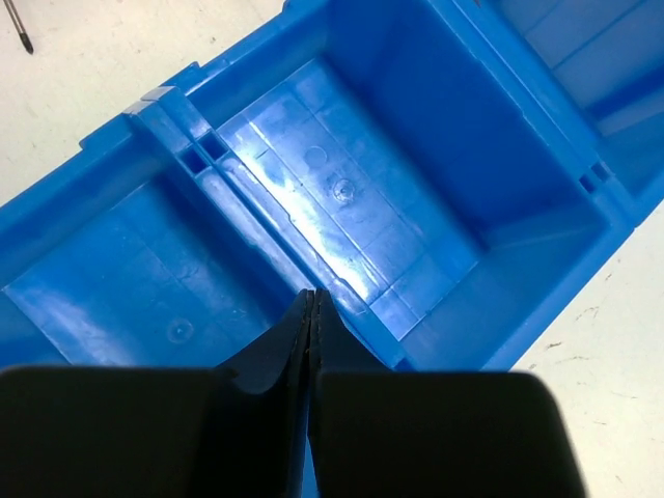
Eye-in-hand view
what depth is the surface at <231, 175> at
Answer in a sentence.
Answer:
The surface at <231, 175> sits 18.2cm from the camera.
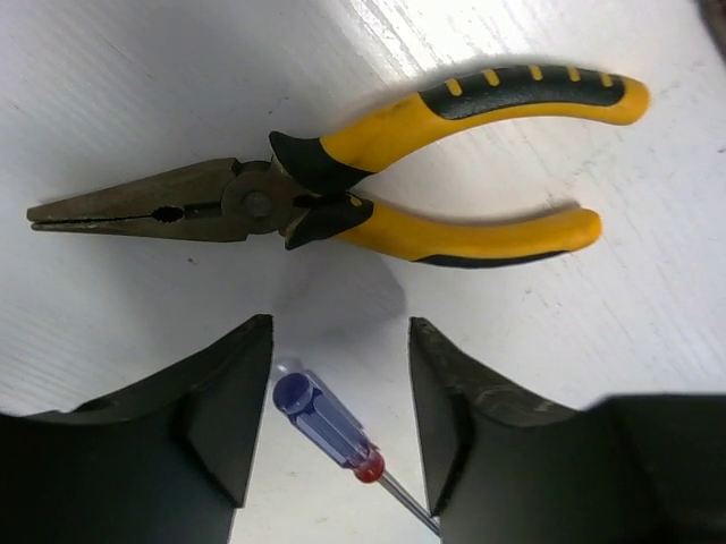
what depth is the surface at <161, 180> at
Answer in a sentence.
Answer:
The surface at <161, 180> sits 11.4cm from the camera.
